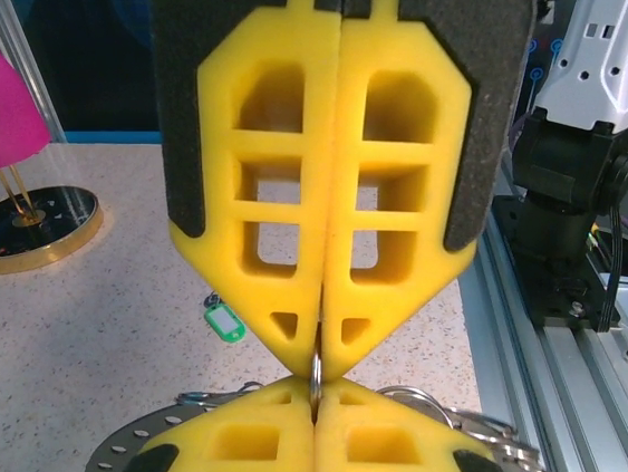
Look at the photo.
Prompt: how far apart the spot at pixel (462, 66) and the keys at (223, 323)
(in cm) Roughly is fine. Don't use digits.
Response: thirty-five centimetres

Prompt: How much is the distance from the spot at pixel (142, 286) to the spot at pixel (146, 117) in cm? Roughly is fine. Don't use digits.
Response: forty-four centimetres

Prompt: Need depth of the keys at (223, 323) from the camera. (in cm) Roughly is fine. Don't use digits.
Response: thirty-eight centimetres

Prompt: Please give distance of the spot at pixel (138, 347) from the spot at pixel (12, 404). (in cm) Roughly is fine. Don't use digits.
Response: ten centimetres

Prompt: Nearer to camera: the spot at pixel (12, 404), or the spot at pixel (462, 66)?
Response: the spot at pixel (462, 66)

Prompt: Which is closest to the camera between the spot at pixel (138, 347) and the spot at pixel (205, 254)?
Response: the spot at pixel (205, 254)

